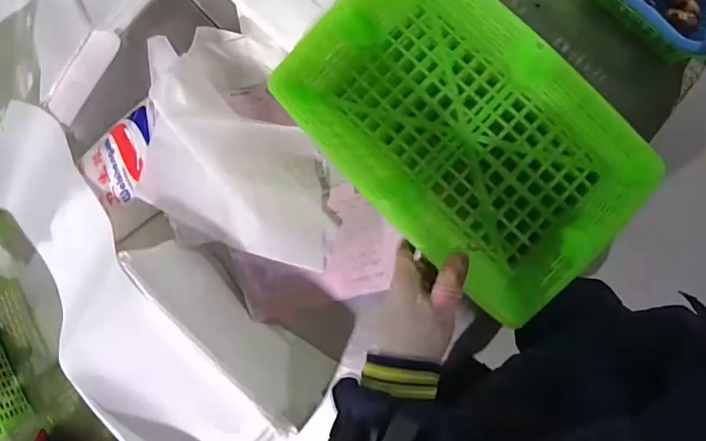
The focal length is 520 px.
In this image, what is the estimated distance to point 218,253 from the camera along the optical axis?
64.6cm

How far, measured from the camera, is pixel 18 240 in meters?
0.757

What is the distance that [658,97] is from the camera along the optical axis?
1.793ft

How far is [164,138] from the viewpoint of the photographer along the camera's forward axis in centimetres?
61.1

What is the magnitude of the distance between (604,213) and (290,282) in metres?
0.376

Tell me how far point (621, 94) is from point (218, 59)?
0.521 m

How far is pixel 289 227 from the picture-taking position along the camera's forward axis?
61.4 cm

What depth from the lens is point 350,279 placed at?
628 millimetres

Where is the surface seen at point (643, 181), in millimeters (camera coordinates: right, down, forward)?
(274, -32, 436)

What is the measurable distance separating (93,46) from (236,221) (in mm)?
378

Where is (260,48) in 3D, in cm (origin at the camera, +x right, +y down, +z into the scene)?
(-12.1, -20.8, 61.4)

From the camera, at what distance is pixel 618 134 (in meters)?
0.447

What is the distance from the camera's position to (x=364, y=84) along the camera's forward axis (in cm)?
56.9

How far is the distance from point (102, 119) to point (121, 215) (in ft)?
0.636

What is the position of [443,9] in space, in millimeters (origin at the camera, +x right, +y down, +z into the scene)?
(99, -239, 548)

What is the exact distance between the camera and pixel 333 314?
0.637 m
